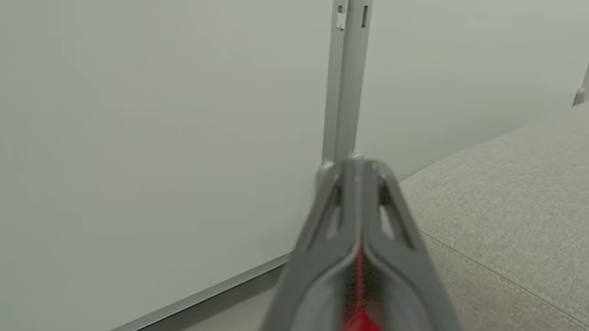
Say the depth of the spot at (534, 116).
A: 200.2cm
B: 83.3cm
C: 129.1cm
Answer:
C
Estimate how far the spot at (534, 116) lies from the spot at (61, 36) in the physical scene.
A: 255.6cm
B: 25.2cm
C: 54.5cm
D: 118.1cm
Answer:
D
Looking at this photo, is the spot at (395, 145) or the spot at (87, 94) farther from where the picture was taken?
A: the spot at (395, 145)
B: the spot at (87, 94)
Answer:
A
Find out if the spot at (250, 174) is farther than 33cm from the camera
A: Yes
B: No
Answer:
A
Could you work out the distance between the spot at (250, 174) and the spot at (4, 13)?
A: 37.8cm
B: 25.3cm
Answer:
A
